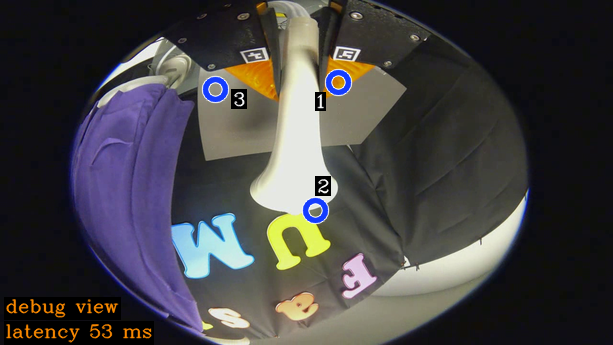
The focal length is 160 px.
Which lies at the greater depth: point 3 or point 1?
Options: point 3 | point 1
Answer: point 3
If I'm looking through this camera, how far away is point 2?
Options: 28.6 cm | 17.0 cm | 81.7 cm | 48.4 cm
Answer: 81.7 cm
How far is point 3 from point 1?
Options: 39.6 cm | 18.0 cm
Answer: 18.0 cm
